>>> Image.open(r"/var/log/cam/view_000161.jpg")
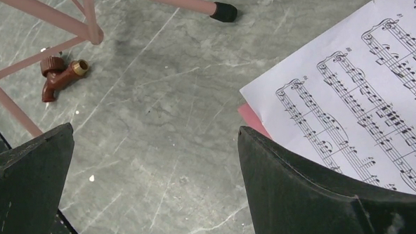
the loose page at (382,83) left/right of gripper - right
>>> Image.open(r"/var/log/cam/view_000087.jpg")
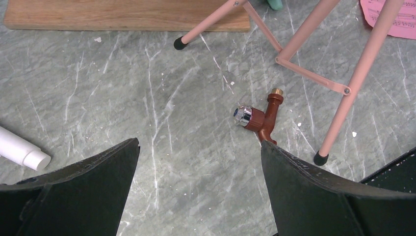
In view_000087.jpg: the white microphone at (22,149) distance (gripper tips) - 305 mm
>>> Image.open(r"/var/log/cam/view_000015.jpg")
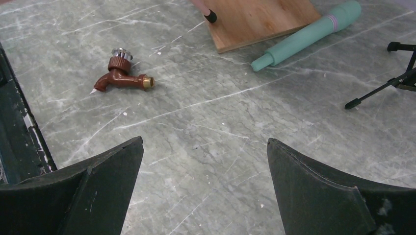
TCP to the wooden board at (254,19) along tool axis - 348 mm
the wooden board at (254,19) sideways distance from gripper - right: 93 mm
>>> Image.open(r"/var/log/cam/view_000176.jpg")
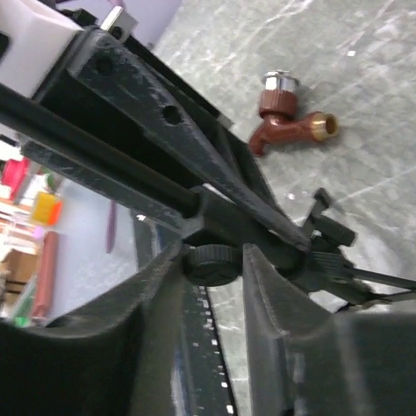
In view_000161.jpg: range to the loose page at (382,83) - 237 mm
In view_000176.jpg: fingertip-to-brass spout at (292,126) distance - 225 mm
